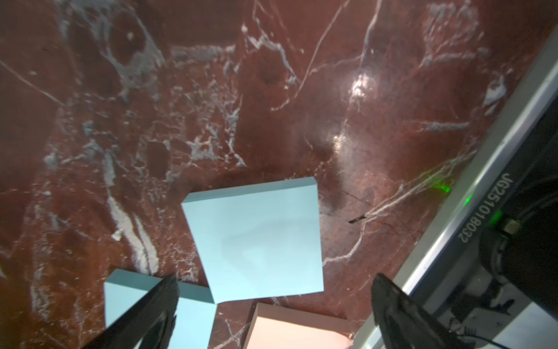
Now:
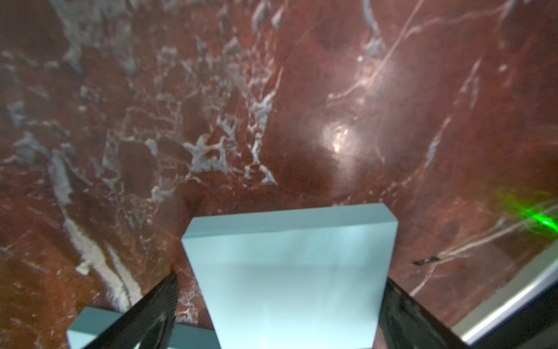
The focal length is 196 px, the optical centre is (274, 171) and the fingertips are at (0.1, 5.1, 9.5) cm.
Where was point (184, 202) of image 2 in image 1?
[187, 181]
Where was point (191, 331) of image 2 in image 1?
[193, 287]
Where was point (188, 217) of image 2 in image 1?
[189, 192]
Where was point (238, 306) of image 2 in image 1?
[223, 257]
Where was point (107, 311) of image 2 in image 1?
[131, 272]
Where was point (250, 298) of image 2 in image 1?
[233, 246]
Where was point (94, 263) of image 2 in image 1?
[125, 231]
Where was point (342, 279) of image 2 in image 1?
[290, 233]
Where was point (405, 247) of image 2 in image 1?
[341, 210]
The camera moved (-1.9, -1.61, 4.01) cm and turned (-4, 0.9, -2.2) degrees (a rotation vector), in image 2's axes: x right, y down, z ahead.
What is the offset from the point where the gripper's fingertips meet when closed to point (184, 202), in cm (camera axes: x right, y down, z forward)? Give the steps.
In image 1: (187, 181)
Lens distortion: small
Corrected for the turn = (187, 181) rotated by (4, -0.9, 2.2) degrees = (183, 164)
Parallax in y = 164 - 202 = -38 px
Pixels from centre = 164 - 171 = -7 px
Depth = (focal length × move down - pixels from centre × move ahead) / parallax = (196 × (-1.61) - (-7) × 4.01) / (-38) = (-315.56 - (-28.07)) / (-38) = -287.49 / (-38) = 7.6 cm
Right of the camera = (x - centre x) × depth / focal length = (184 - 274) × 7.6 / 196 = -3.5 cm
Down from the camera = (y - centre y) × depth / focal length = (202 - 171) × 7.6 / 196 = 1.2 cm
From the fingertips = (right, down, depth) - fingertips = (-3.5, 1.2, 7.6) - (0.1, 5.1, 9.5) = (-3.6, -3.9, -1.9) cm
Would closing now pinch that exact spot? no
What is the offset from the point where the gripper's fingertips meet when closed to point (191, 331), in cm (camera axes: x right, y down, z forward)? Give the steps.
In image 1: (193, 287)
Lens distortion: small
Corrected for the turn = (193, 287) rotated by (4, -0.9, 2.2) degrees = (188, 267)
Parallax in y = 267 - 331 = -64 px
Pixels from centre = 267 - 171 = 96 px
Depth = (focal length × move down - pixels from centre × move ahead) / parallax = (196 × (-1.61) - 96 × 4.01) / (-64) = (-315.56 - 384.96) / (-64) = -700.52 / (-64) = 10.9 cm
Right of the camera ≈ -4.6 cm
Down from the camera ≈ 8.2 cm
From the fingertips = (right, down, depth) - fingertips = (-4.6, 8.2, 10.9) - (0.1, 5.1, 9.5) = (-4.7, 3.1, 1.4) cm
Would closing now pinch that exact spot? no
